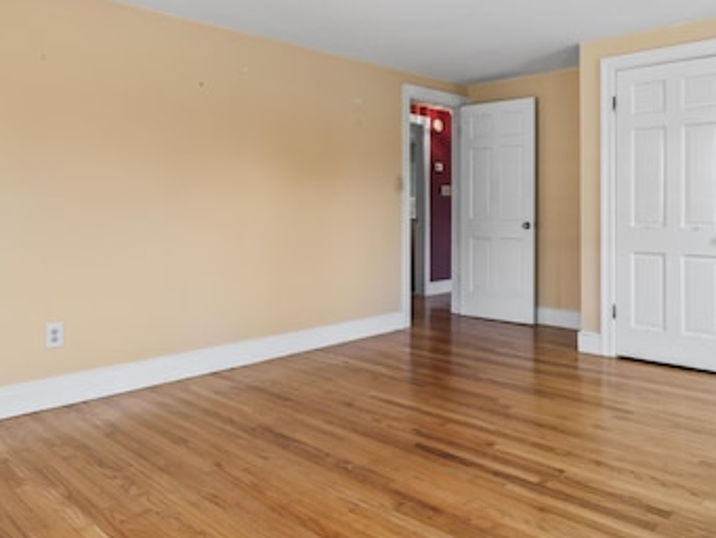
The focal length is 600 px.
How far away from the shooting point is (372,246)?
5326 mm

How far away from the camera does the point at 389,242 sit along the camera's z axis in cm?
545

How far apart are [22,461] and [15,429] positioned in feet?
1.56

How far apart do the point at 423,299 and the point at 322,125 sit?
9.93ft

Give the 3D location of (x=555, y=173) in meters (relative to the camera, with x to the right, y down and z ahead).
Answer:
(1.86, -0.90, 5.41)

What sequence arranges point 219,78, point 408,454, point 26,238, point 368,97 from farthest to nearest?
point 368,97
point 219,78
point 26,238
point 408,454

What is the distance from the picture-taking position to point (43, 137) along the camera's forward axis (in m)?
3.44

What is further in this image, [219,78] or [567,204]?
[567,204]

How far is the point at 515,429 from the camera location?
3.02 metres

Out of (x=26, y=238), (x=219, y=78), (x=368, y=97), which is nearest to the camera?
(x=26, y=238)

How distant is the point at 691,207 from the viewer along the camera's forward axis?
392cm

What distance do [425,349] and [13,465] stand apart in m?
2.84

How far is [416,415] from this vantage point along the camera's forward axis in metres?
3.29

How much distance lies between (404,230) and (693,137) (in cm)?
257

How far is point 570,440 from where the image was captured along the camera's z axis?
2.86 m

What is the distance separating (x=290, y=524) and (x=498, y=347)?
290cm

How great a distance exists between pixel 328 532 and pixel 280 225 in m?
2.83

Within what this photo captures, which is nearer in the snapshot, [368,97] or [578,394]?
[578,394]

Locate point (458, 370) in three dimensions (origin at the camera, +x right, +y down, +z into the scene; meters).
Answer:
(0.71, 0.69, 4.13)

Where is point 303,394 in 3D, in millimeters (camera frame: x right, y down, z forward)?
(-316, 747, 3717)

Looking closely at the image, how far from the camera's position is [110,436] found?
312 centimetres

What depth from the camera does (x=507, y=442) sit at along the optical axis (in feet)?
9.40

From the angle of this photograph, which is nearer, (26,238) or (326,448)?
(326,448)
